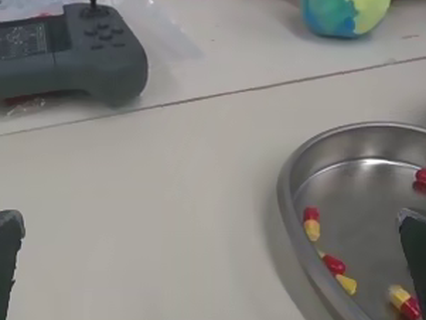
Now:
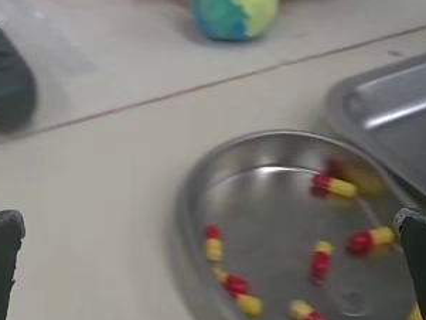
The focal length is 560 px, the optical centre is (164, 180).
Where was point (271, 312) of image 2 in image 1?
[367, 294]
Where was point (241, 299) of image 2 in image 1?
[338, 278]
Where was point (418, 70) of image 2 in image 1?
out of view
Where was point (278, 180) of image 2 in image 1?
[380, 172]
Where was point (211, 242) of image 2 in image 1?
[310, 224]
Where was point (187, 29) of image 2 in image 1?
[293, 24]
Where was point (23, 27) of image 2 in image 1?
[136, 11]
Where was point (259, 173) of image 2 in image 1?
[362, 164]
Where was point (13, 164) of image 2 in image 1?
[119, 136]
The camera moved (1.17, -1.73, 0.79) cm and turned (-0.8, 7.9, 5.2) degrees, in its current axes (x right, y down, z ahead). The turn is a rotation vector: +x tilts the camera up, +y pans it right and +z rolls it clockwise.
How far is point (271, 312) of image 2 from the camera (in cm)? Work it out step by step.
Match in image 1: (367, 294)
Lens distortion: small
Without the rotation = (367, 294) rotated by (0.8, -7.9, -5.2) degrees = (292, 267)
Disparity in y = 267 - 312 = -45 px
Pixels from centre = 267 - 180 = 87 px
Depth = (focal length · move down - pixels from centre · move ahead) / disparity = (560 · (-1.73) - 87 · 0.79) / (-45) = (-968.8 - 68.73) / (-45) = -1037.53 / (-45) = 23.1 cm
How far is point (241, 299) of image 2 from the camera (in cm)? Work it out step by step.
Match in image 1: (338, 278)
Lens distortion: small
Without the rotation = (338, 278) rotated by (0.8, -7.9, -5.2) degrees = (264, 255)
Disparity in y = 255 - 299 = -44 px
Pixels from centre = 255 - 180 = 75 px
Depth = (focal length · move down - pixels from centre · move ahead) / disparity = (560 · (-1.73) - 75 · 0.79) / (-44) = (-968.8 - 59.25) / (-44) = -1028.05 / (-44) = 23.4 cm
